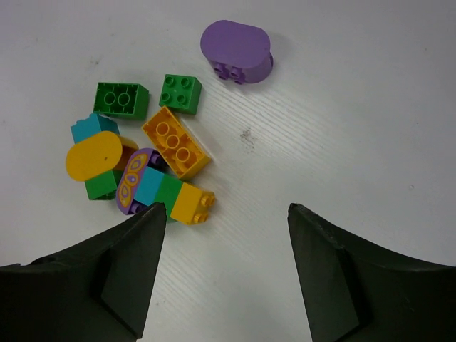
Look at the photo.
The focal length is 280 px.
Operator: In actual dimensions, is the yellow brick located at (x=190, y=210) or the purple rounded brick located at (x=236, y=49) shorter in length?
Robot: yellow brick
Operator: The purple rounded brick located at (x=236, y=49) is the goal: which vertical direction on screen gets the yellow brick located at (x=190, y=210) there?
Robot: up
